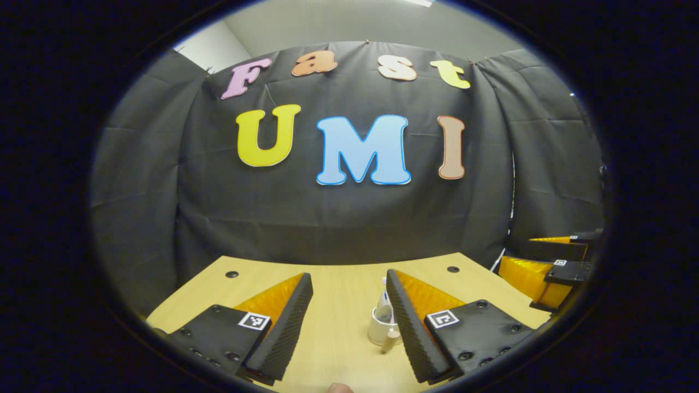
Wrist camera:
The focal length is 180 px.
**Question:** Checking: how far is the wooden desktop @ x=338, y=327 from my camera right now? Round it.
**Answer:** The depth is 36cm.

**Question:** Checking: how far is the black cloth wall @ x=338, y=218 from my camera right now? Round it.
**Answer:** The depth is 65cm.

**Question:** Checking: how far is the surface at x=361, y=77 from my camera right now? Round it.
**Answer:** The depth is 55cm.

